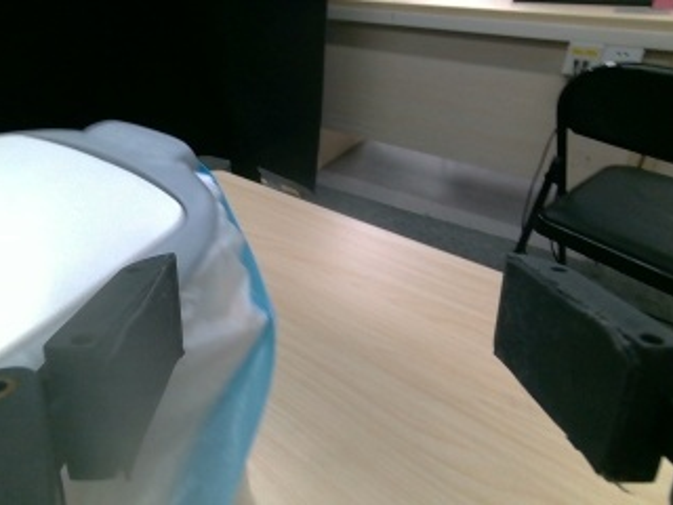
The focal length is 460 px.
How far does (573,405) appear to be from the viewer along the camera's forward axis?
8.1cm

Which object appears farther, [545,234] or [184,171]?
[545,234]

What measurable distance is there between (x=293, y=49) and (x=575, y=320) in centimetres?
147.5

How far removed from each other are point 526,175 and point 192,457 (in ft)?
5.397

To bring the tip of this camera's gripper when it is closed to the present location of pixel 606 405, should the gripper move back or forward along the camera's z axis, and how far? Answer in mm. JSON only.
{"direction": "back", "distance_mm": 39}

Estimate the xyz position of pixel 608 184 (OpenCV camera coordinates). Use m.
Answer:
(0.668, -0.169, 1.182)

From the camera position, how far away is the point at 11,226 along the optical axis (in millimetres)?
154

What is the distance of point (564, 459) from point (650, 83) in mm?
715

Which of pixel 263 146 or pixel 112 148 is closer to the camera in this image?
pixel 112 148

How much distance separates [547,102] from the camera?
56.94 inches

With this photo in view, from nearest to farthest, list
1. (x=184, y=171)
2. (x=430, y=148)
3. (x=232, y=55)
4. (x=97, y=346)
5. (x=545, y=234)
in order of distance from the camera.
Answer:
(x=97, y=346) < (x=184, y=171) < (x=545, y=234) < (x=232, y=55) < (x=430, y=148)

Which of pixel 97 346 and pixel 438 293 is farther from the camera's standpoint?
pixel 438 293

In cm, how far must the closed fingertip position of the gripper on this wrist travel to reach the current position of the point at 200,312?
6.3

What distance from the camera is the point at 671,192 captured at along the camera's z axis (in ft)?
3.757

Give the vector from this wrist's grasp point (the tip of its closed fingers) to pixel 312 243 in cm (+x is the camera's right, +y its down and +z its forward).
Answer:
(-3.1, -1.8, 47.2)

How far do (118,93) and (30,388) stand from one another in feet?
4.832

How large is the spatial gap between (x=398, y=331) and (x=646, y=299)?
54.35 inches

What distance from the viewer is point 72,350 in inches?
2.45

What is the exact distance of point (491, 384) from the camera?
41.3 cm

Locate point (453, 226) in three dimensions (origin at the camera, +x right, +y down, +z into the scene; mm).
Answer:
(459, -104, 1861)

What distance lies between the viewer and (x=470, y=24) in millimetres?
1439

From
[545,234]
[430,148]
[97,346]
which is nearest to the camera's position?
[97,346]

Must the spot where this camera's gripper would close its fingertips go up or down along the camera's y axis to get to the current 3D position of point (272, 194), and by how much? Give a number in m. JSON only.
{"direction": "up", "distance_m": 0.094}

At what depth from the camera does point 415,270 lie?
0.540m

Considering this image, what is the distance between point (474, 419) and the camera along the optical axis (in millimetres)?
384

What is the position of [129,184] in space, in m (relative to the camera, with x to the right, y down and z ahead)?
(-0.083, -0.027, 0.177)

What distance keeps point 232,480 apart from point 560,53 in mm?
1518
